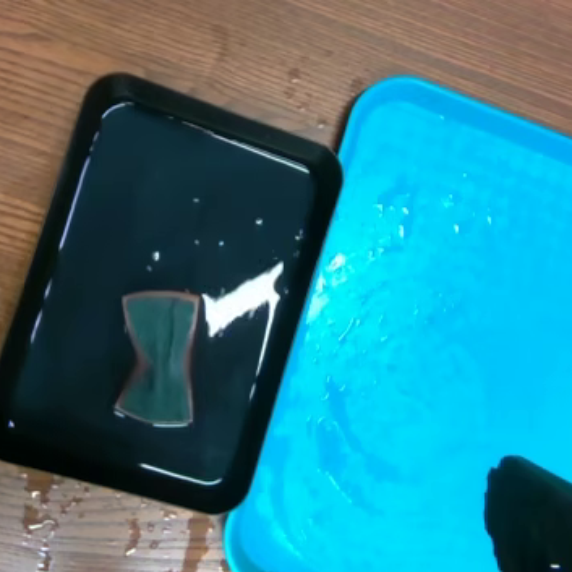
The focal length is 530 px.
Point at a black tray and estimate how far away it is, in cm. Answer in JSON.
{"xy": [193, 203], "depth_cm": 39.3}
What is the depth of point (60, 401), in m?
0.379
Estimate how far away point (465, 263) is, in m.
0.425
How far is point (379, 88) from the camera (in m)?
0.404
